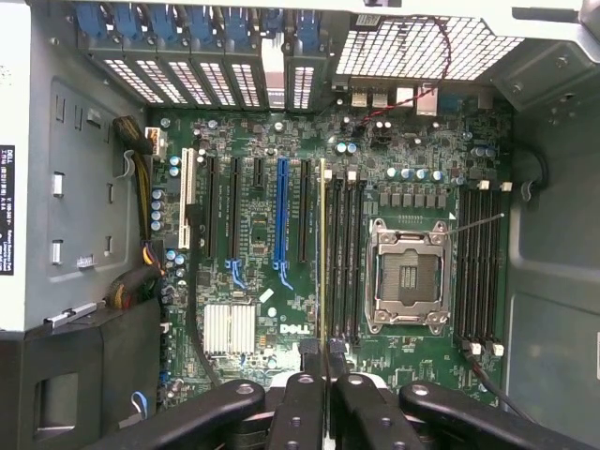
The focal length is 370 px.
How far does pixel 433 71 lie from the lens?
28.2cm

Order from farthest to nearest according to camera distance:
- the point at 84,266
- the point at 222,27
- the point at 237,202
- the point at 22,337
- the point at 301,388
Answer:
1. the point at 237,202
2. the point at 84,266
3. the point at 222,27
4. the point at 22,337
5. the point at 301,388

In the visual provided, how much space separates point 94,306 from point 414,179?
0.273 m

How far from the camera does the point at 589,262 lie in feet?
0.818

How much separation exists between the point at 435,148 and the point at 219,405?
30.4cm

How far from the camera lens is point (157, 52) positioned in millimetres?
219

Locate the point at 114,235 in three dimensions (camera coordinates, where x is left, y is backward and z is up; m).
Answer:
(0.140, -0.278, -0.005)

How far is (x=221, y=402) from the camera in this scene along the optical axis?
93mm

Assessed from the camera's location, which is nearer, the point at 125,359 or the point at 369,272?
the point at 125,359

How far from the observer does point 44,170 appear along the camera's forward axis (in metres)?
0.195

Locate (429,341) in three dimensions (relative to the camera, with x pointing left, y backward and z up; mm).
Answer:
(-119, -335, -102)

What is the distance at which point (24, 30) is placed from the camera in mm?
180

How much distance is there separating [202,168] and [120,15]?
0.142 meters

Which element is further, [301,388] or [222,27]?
[222,27]

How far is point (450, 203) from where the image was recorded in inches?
13.13

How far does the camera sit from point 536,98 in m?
0.262

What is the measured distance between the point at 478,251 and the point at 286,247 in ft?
0.572

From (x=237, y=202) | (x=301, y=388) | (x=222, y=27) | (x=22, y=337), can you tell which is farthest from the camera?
(x=237, y=202)

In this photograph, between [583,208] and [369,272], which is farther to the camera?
[369,272]

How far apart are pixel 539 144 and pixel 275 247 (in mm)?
236

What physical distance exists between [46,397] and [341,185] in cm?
25.2

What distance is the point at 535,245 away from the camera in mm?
306

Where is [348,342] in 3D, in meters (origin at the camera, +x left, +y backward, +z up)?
(-0.044, -0.327, -0.100)
